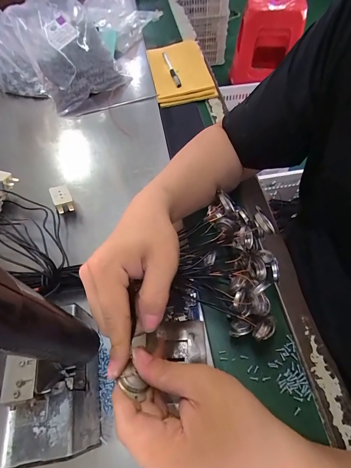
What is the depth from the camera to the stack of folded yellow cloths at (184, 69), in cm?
63.2
